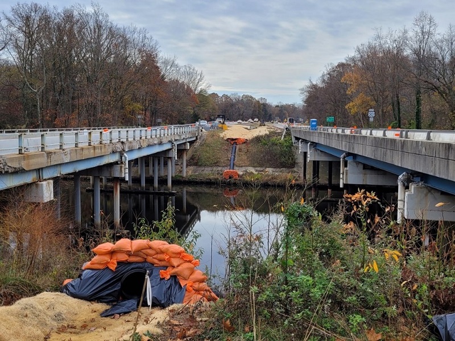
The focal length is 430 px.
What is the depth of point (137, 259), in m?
8.898
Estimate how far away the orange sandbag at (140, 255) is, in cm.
889.1
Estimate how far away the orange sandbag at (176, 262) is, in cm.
889.1
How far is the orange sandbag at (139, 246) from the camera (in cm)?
879.7
